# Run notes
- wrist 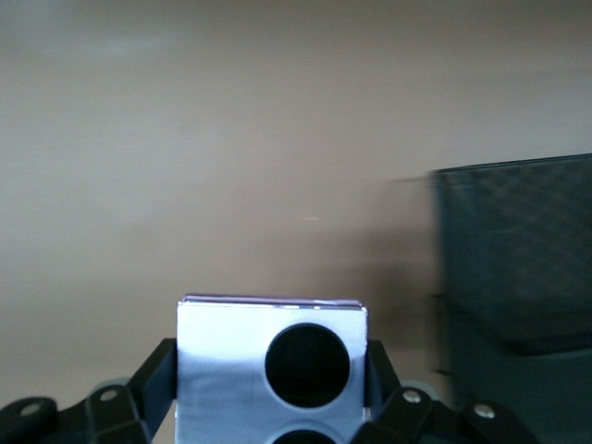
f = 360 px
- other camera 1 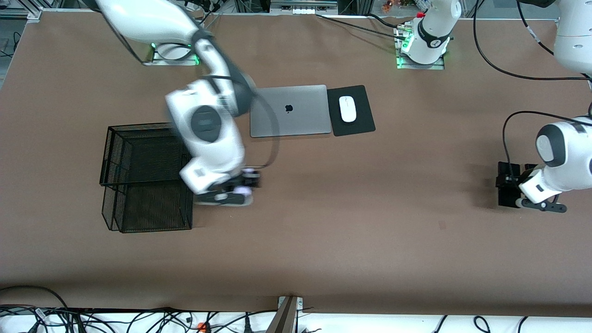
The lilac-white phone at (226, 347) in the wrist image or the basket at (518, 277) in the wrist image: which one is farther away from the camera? The basket.
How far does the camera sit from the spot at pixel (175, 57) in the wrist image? ~36.6 cm.
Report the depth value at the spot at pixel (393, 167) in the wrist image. ~38.1 cm.
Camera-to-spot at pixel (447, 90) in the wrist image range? ~37.7 cm.
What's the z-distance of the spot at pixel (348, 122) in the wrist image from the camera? ~37.6 cm.
